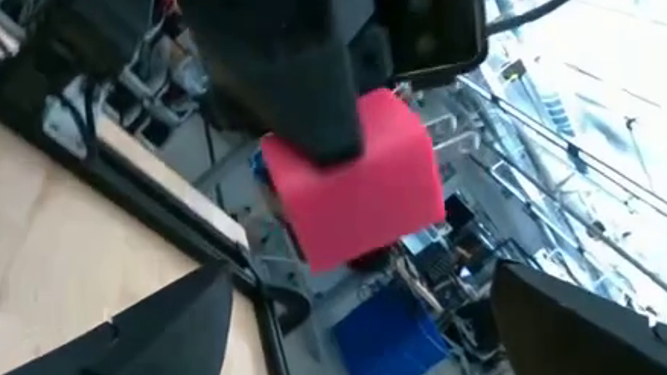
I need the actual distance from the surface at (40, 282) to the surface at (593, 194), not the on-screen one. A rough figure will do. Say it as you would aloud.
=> five hundred fifteen centimetres
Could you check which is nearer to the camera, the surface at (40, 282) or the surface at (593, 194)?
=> the surface at (40, 282)
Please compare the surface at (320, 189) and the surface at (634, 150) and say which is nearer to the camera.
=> the surface at (320, 189)
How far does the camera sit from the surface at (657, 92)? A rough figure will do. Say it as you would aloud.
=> three hundred seventy-three centimetres
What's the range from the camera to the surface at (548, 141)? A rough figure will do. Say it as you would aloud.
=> four hundred ninety centimetres
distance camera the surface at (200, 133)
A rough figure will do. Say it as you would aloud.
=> three hundred seventy-nine centimetres
